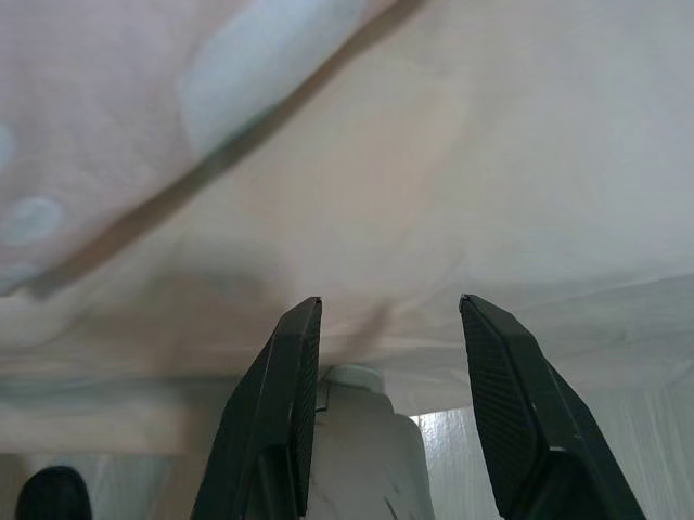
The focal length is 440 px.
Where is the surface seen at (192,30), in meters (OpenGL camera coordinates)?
(-0.038, 0.055, -0.108)

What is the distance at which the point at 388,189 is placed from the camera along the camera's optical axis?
0.168m

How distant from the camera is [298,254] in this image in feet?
0.535

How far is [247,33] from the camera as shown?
11.5 centimetres

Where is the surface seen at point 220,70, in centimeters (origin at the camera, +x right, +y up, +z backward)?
(-3.3, 4.9, -11.6)

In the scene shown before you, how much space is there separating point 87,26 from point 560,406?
0.404 feet

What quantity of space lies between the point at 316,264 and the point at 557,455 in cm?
11.0

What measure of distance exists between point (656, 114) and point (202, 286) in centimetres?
19.3

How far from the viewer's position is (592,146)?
0.176 meters

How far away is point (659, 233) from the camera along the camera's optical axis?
0.173 meters

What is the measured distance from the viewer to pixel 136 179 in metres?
0.121

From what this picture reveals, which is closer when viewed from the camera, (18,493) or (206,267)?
(206,267)

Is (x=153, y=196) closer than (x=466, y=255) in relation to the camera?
Yes

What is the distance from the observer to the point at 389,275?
0.167 m

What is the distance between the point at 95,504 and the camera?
1.583 feet

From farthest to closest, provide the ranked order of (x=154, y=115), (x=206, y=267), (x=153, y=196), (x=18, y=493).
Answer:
(x=18, y=493)
(x=206, y=267)
(x=153, y=196)
(x=154, y=115)

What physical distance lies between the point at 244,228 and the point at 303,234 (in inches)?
0.84

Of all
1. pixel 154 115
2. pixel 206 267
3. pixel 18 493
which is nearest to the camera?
pixel 154 115

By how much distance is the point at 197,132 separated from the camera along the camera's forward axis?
0.125 meters

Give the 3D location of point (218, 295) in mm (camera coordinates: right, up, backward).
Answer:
(-47, -14, -163)

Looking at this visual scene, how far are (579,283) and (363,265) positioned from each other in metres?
0.089

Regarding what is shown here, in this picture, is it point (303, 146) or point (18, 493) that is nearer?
point (303, 146)

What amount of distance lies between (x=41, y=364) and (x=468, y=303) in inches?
7.00
